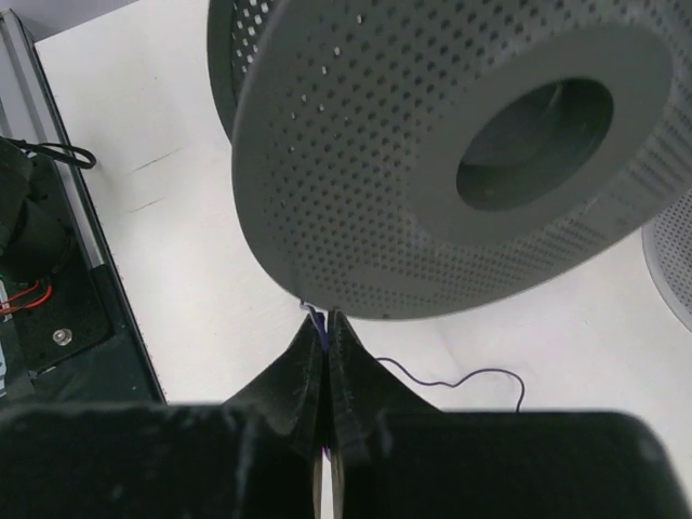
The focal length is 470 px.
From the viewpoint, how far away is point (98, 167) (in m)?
0.42

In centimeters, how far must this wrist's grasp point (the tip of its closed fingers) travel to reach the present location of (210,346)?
24.0

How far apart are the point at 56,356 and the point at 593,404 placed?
40.6 cm

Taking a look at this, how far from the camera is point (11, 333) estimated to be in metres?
0.37

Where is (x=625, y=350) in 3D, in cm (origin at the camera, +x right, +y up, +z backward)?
(20.9, -6.8, -35.3)

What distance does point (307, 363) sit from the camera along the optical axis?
0.10 metres

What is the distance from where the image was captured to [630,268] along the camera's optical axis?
1.234 ft

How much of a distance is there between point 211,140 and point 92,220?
5.07 inches

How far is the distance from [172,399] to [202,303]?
7.7 centimetres

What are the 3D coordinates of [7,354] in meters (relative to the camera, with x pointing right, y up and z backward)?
(-0.272, -0.076, -0.361)

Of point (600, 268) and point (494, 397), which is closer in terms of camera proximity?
point (494, 397)

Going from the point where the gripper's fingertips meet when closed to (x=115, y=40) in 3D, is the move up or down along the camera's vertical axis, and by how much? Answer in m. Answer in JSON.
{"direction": "up", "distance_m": 0.250}

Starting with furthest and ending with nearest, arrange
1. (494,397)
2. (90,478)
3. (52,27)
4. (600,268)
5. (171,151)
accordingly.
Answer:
1. (52,27)
2. (171,151)
3. (600,268)
4. (494,397)
5. (90,478)

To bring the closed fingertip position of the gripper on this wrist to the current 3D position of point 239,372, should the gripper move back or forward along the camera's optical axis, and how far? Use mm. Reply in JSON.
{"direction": "forward", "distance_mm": 204}

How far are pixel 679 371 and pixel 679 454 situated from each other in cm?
5.8

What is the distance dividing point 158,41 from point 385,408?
0.52 metres

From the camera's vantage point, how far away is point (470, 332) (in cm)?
36.1

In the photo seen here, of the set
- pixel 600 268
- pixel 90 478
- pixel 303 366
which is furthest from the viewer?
pixel 600 268

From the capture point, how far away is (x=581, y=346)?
13.97 inches

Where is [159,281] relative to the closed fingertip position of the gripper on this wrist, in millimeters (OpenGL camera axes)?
(-149, 1, -233)

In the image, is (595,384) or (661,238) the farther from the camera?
(661,238)

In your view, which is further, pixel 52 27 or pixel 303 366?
pixel 52 27

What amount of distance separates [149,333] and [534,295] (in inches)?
12.04

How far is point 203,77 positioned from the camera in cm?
46.0

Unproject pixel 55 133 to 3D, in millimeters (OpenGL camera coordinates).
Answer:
(-284, 123, -444)

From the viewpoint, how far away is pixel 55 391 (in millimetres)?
350

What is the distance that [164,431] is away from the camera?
32 millimetres
